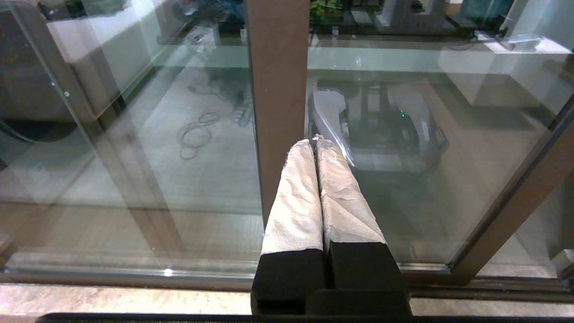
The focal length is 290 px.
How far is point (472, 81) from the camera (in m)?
0.49
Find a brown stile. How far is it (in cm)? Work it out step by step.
Location: (278, 89)
Edge pixels: (253, 112), (305, 112)
Size in pixels = 305 − 253 = 52 px
Actual size ≈ 8.6 cm
Depth = focal length × actual size ÷ size in pixels = 290 × 8.6 ÷ 52 = 48.0 cm
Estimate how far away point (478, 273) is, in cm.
96.7
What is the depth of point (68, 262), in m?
1.01
